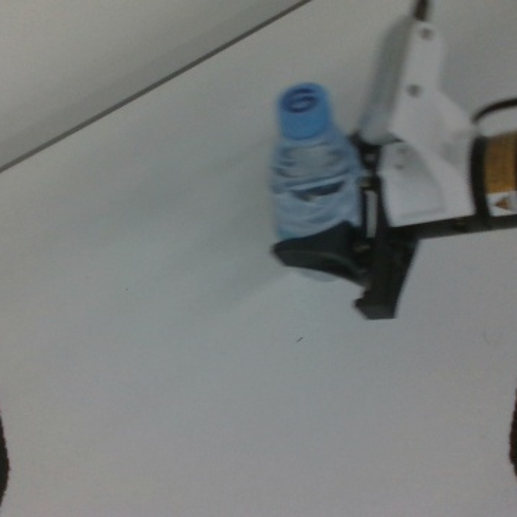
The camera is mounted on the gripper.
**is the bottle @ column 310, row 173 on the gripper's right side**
yes

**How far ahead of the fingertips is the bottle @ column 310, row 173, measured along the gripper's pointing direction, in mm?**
273mm

